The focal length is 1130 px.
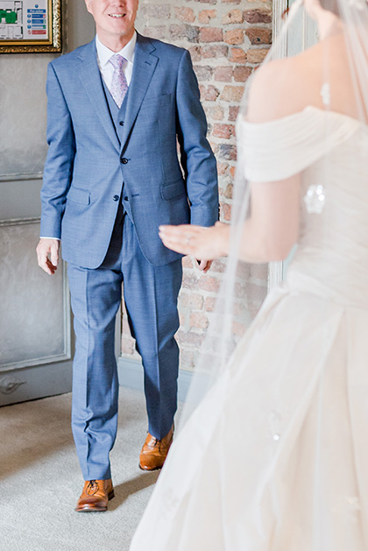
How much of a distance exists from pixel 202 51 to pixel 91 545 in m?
2.23

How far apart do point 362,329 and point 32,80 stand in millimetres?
3135

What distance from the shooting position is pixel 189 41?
485cm

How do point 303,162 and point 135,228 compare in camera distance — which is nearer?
point 303,162

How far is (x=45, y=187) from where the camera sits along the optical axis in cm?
384

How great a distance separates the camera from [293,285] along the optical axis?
2.15 metres

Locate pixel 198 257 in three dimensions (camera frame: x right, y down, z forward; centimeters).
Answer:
(3, -4, 235)

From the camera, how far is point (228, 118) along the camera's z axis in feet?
15.6

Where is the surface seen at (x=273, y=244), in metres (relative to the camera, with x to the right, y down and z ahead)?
(0.17, -0.06, 2.09)

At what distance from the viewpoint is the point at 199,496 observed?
199 cm

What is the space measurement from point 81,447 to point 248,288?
1307mm

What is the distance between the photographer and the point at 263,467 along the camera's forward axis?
200 centimetres

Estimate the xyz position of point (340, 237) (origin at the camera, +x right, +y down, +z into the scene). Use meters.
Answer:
(0.29, -0.07, 2.08)

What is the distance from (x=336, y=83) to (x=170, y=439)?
7.86 feet

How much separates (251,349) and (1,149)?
293 centimetres

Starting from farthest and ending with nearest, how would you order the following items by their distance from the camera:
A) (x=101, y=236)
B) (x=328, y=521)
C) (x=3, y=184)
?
(x=3, y=184) > (x=101, y=236) > (x=328, y=521)

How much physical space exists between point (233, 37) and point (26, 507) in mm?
2115

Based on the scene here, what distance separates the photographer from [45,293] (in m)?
5.09

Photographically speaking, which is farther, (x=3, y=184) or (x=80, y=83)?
(x=3, y=184)

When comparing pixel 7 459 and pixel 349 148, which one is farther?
pixel 7 459

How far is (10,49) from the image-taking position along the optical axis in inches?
188

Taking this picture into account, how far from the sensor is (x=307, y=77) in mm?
2002

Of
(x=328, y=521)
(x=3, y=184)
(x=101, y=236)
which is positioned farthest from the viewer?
(x=3, y=184)
